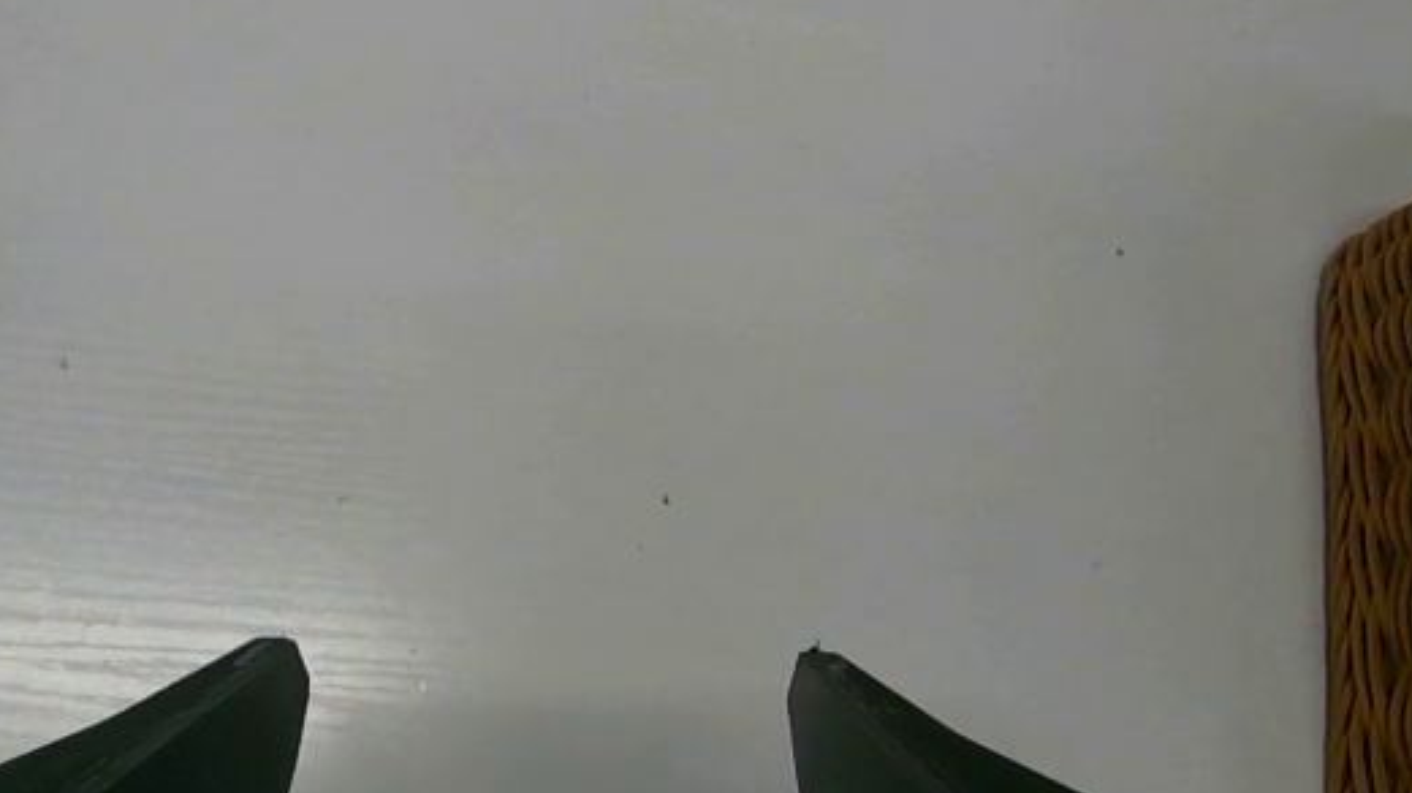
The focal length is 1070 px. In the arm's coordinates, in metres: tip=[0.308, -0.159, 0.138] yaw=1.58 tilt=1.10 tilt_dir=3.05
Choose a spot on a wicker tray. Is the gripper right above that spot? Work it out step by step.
Wicker tray: pixel (1386, 281)
Where the gripper would land: (460, 713)
Error right in the picture ≈ 0.263 m
Error up in the picture ≈ 0.130 m
Picture right, in the arm's axes = (cos(yaw), sin(yaw)) = (cos(1.58), sin(1.58)) = (-0.009, 1.000)
Picture up, in the arm's axes = (-sin(yaw), cos(yaw)) = (-1.000, -0.009)
Move = error right × picture right + error up × picture up = 0.263 × (-0.009, 1.000) + 0.130 × (-1.000, -0.009) = (-0.132, 0.262) m
Target = tip + move = (0.308, -0.159) + (-0.132, 0.262) = (0.176, 0.103) m
Distance to move = √((-0.132)² + 0.262²) = 0.293 m
Lined up (within 0.02 m)? 0.293 ≥ 0.02, so no
